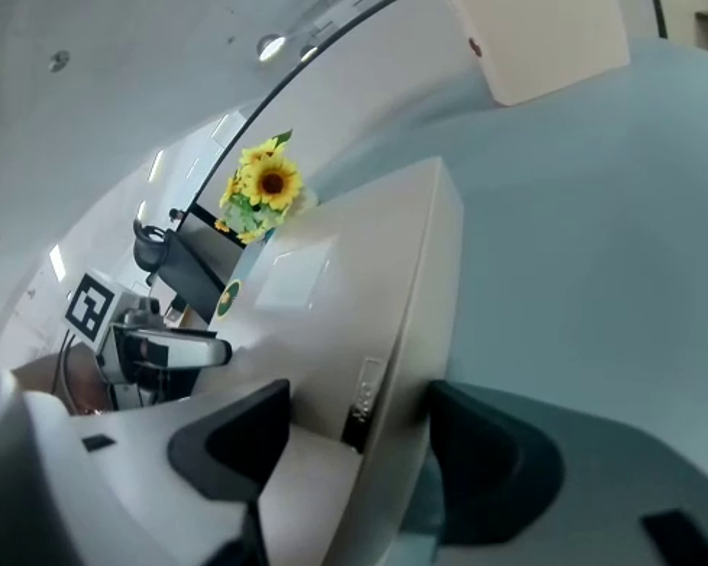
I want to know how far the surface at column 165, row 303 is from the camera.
About 119.9 cm.

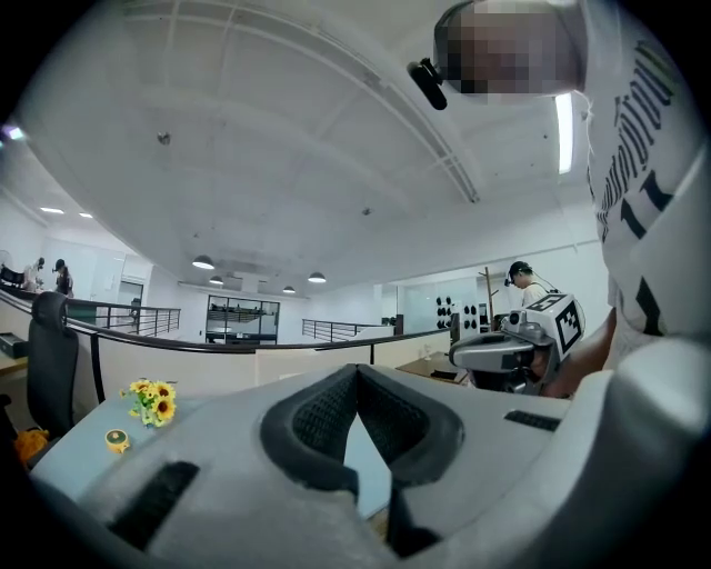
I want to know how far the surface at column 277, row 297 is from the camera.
About 712.9 cm.

